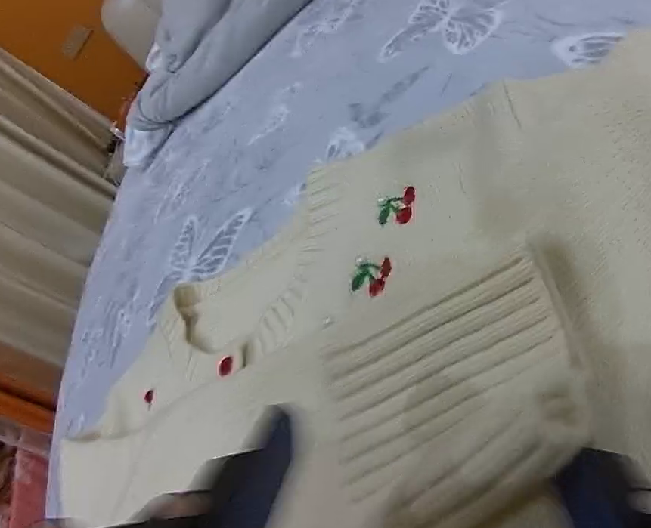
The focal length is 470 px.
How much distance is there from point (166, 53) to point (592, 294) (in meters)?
0.867

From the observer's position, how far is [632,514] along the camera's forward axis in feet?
0.206

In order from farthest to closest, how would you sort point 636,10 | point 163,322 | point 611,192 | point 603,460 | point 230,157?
point 230,157, point 163,322, point 636,10, point 611,192, point 603,460

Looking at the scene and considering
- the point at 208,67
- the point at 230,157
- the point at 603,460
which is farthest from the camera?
the point at 208,67

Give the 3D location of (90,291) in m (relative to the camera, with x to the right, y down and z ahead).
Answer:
(-0.413, 0.040, 0.745)

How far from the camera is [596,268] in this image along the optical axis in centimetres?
12.1

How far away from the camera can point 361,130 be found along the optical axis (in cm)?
29.2

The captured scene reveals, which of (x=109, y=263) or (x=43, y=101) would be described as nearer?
(x=109, y=263)

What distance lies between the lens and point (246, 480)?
0.092 meters

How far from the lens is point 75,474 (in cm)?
32.7

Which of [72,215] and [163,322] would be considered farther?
[72,215]

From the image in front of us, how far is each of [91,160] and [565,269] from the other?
6.781 ft

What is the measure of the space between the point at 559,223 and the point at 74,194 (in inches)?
72.21

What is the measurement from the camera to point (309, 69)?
1.441ft

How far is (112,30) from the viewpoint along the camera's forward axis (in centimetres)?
140.2

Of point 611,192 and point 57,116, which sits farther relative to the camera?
point 57,116

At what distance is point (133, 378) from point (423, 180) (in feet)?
0.933

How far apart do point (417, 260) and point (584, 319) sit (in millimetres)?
82

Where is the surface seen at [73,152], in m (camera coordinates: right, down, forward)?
(-1.088, -0.476, 1.757)

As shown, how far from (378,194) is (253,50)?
52.5 cm

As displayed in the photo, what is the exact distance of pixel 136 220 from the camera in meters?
0.676

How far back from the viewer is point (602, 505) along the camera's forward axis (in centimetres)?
7.0

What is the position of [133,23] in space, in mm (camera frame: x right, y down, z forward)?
(-683, -804, 1348)
